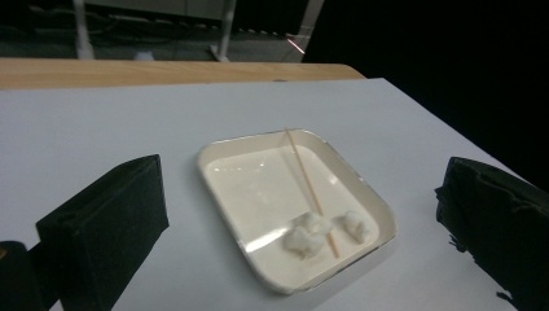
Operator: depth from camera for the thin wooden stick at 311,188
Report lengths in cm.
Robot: 27.8
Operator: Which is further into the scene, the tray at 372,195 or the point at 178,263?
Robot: tray at 372,195
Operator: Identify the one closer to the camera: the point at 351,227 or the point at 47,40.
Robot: point at 351,227
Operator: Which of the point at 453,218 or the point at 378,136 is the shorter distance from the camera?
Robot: point at 453,218
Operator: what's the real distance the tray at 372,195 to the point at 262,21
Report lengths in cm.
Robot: 230.0
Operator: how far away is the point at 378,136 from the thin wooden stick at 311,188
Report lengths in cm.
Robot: 17.8
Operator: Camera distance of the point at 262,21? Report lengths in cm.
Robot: 227.0
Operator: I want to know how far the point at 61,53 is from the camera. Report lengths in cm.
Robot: 138.8
